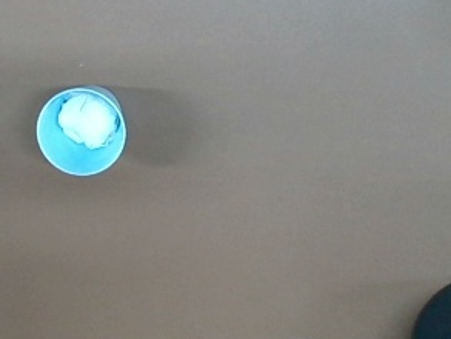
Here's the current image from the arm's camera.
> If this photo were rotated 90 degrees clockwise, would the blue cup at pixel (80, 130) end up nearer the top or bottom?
top
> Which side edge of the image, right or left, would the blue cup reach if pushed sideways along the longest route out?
right
